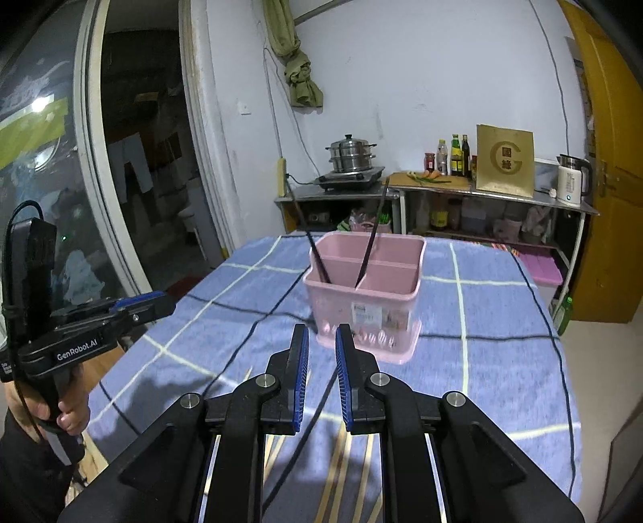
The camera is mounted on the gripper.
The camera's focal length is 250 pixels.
Q1. Could you estimate how far the surface at (432, 226) is from the camera?
A1. Around 1.41 m.

Q2. The surface at (276, 111) from the surface at (379, 142), distance?
A2. Around 0.70 m.

Q3. Is it the surface at (276, 111) or the surface at (170, 225) that's farther from the camera?
A3. The surface at (170, 225).

Q4. Tell me the distance from the camera to the surface at (461, 253).
A4. Around 0.51 m.

Q5. Report the point-to-point distance between the surface at (432, 226) and the surface at (370, 190).
A5. Around 0.49 m.

Q6. Find the depth of the surface at (379, 142).
A6. Around 1.44 m.

Q7. Report the depth value at the surface at (370, 190).
A7. Around 1.23 m.

Q8. How far away does the surface at (347, 150) sit from the point where this was shot?
A8. Around 1.27 m.

